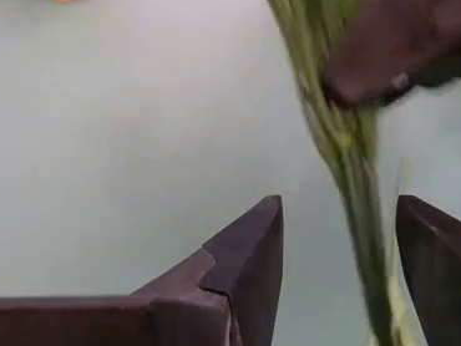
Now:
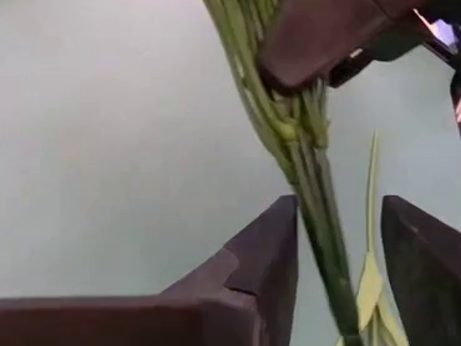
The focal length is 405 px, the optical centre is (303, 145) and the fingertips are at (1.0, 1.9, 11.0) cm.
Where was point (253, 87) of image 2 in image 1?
[315, 100]
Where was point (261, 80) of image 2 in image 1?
[322, 93]
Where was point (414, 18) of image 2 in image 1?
out of view
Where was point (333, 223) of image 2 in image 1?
[375, 231]
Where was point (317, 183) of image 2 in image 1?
[364, 193]
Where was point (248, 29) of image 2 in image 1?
[316, 49]
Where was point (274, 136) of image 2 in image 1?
[330, 144]
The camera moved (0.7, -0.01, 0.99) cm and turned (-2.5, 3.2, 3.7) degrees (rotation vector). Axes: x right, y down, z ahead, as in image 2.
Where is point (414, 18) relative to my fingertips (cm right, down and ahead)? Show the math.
Match in image 1: out of view, so can't triangulate
Depth ≈ 11.5 cm
Right of the camera = (x - centre x) * depth / focal length = (414 - 303) * 11.5 / 405 = 3.2 cm
Down from the camera = (y - centre y) * depth / focal length = (18 - 145) * 11.5 / 405 = -3.6 cm
From the fingertips = (right, down, depth) - fingertips = (3.2, -3.6, 11.5) - (1.0, 1.9, 11.0) = (2.2, -5.5, 0.5) cm
Between the fingers? no
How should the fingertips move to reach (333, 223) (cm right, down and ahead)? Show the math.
Match in image 1: (375, 231)
Lens distortion: small
Corrected for the turn = (375, 231) rotated by (2.5, -3.2, -3.7) degrees = (356, 208)
Disparity in x = 356 - 333 = 23 px
Pixels from centre = 356 - 303 = 53 px
Depth = (focal length * move right - pixels from centre * move ahead) / disparity = (405 * 0.7 - 53 * 0.99) / 23 = (283.5 - 52.47) / 23 = 231.03 / 23 = 10.0 cm
Right of the camera = (x - centre x) * depth / focal length = (333 - 303) * 10.0 / 405 = 0.7 cm
Down from the camera = (y - centre y) * depth / focal length = (223 - 145) * 10.0 / 405 = 1.9 cm
From the fingertips = (right, down, depth) - fingertips = (0.7, 1.9, 10.0) - (1.0, 1.9, 11.0) = (-0.3, 0.0, -1.0) cm
Between the fingers? yes
